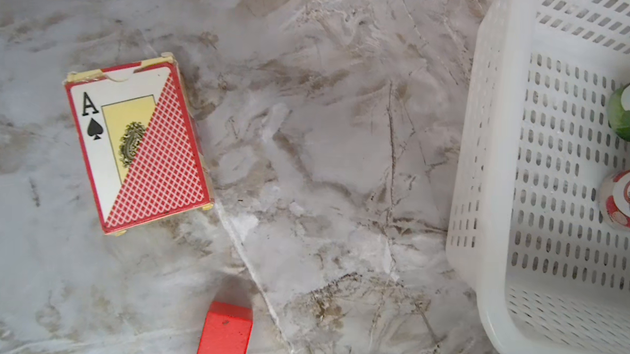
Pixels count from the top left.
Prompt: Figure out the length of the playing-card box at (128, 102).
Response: 9.2 cm.

